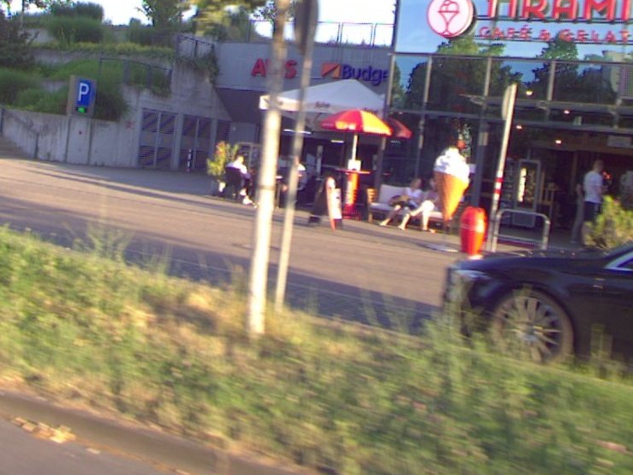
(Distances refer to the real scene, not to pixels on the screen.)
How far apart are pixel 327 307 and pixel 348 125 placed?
10.3 meters

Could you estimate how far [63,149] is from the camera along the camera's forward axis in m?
28.9

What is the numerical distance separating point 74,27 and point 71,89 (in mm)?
9407

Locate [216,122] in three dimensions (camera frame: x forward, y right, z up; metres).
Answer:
(37.08, -4.47, 4.91)

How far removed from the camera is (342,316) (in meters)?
8.64

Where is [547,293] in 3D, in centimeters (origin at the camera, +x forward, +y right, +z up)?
(720, 187, -42)

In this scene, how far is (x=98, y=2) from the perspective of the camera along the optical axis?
144ft

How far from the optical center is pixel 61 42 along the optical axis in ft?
119

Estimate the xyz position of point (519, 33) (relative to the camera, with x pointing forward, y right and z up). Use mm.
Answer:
(18399, 4345, 4236)

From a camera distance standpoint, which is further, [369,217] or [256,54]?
[256,54]

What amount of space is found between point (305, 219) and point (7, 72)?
59.4 feet

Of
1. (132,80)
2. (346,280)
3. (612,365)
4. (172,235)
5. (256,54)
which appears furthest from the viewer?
(256,54)

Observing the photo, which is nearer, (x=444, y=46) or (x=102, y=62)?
(x=444, y=46)

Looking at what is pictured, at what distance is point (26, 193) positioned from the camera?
1738 cm

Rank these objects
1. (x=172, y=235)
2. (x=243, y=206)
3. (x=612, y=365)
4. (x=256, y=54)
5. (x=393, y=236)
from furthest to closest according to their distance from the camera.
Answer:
(x=256, y=54) → (x=243, y=206) → (x=393, y=236) → (x=172, y=235) → (x=612, y=365)

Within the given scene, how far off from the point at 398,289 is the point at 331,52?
24.1 meters

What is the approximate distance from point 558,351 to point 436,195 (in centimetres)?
1203

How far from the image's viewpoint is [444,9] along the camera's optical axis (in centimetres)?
1883

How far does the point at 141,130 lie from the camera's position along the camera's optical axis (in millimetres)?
32455

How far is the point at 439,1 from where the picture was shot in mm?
18838

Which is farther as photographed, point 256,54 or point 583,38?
point 256,54

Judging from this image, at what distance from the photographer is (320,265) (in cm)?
1229

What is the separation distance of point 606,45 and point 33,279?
1422 centimetres
